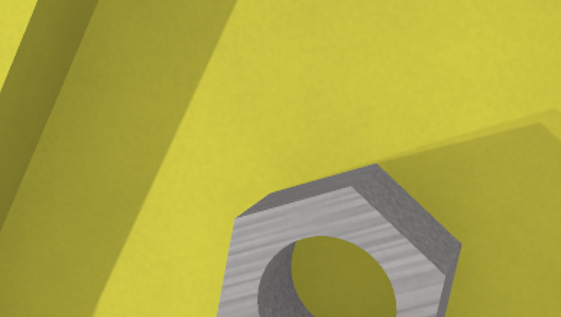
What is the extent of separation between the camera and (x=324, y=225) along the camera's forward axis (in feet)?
0.405

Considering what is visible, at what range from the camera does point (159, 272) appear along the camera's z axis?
0.481 feet

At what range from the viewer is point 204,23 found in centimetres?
13.8

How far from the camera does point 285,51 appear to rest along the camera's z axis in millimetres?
135

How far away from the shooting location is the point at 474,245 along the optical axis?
133mm
